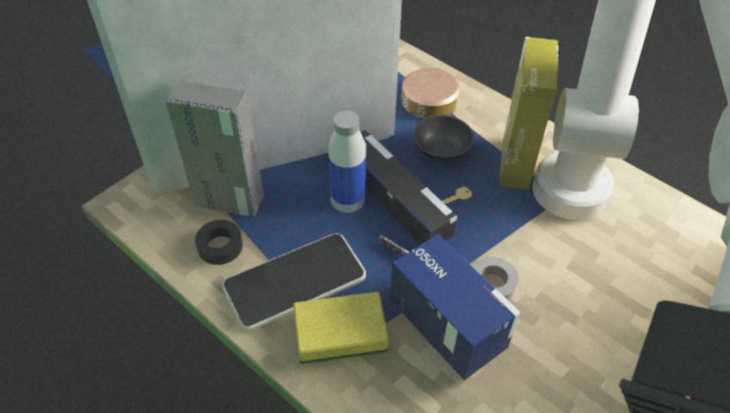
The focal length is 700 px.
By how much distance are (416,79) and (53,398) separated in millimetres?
966

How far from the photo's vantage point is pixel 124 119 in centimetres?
190.1

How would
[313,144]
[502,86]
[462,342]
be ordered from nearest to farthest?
1. [462,342]
2. [313,144]
3. [502,86]

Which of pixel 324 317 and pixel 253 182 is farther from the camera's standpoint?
pixel 253 182

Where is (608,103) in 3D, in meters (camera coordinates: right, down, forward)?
(0.277, -0.117, 0.792)

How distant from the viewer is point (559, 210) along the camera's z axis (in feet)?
2.937

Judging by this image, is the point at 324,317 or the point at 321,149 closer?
the point at 324,317

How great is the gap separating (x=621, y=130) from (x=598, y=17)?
0.131 m

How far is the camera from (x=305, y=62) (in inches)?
33.38

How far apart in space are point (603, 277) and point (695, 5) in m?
1.776

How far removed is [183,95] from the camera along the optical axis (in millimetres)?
782

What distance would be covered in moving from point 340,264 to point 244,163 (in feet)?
0.552

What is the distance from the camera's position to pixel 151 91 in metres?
0.803

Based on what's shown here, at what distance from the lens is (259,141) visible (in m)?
0.919

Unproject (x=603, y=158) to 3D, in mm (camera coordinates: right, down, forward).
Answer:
(292, -58, 851)

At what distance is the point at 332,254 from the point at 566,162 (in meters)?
0.312

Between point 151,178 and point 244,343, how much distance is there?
0.266 meters

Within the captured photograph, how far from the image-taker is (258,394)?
4.570 ft

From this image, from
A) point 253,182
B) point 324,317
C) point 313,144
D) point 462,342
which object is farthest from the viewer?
point 313,144

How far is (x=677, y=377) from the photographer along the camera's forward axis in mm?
414

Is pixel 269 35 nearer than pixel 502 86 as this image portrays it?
Yes

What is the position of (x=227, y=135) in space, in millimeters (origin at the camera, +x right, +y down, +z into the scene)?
(-157, -81, 794)

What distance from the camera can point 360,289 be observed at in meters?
0.834
